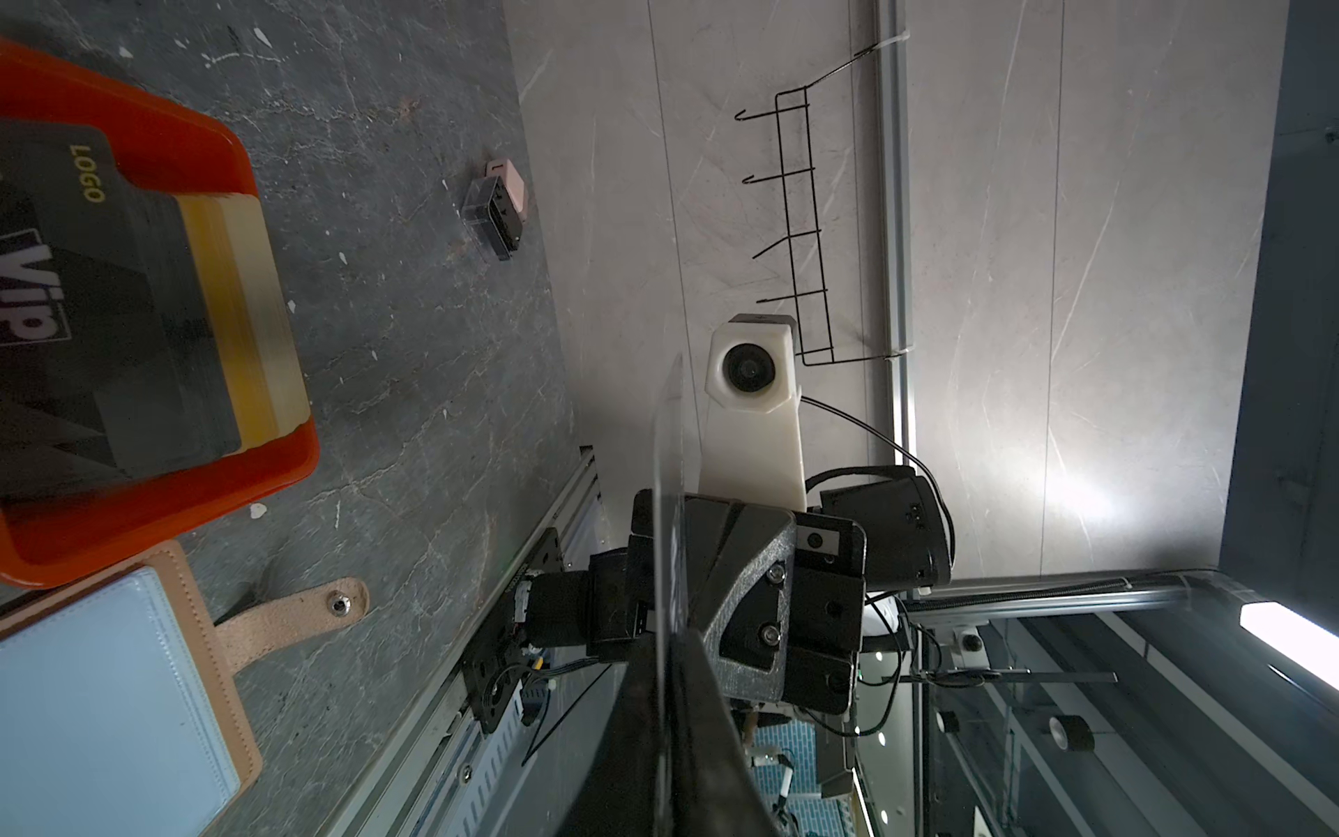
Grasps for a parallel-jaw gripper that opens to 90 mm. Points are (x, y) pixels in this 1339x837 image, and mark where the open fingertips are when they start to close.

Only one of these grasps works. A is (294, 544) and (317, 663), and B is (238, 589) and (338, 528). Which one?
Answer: A

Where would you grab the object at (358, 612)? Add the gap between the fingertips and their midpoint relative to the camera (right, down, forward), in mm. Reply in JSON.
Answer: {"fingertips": [[270, 572], [298, 664]], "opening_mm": 43, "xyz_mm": [-172, 94, 210]}

